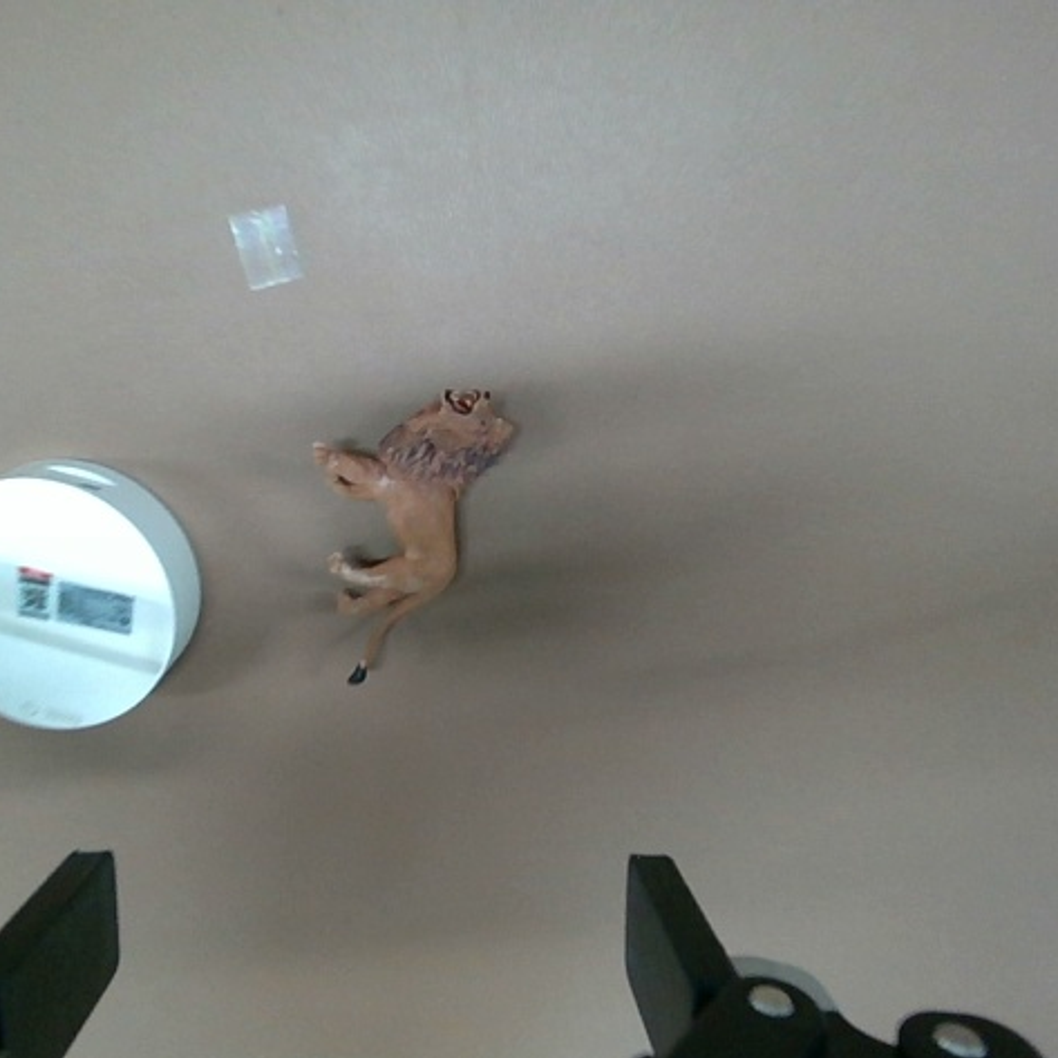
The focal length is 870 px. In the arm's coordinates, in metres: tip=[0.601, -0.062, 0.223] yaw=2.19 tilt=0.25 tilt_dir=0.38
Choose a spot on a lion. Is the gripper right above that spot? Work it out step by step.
Lion: pixel (426, 464)
Where the gripper would land: (434, 527)
Offset right in the picture ≈ -0.003 m
Offset up in the picture ≈ 0.028 m
Picture right, in the arm's axes = (cos(yaw), sin(yaw)) = (cos(2.19), sin(2.19)) = (-0.580, 0.814)
Picture up, in the arm's axes = (-sin(yaw), cos(yaw)) = (-0.814, -0.580)
Move = offset right × picture right + offset up × picture up = -0.003 × (-0.580, 0.814) + 0.028 × (-0.814, -0.580) = (-0.021, -0.019) m
New position = tip + move = (0.601, -0.062) + (-0.021, -0.019) = (0.580, -0.081) m
Distance to move = √((-0.021)² + (-0.019)²) = 0.028 m
Lined up (within 0.02 m)? 0.028 ≥ 0.02, so no
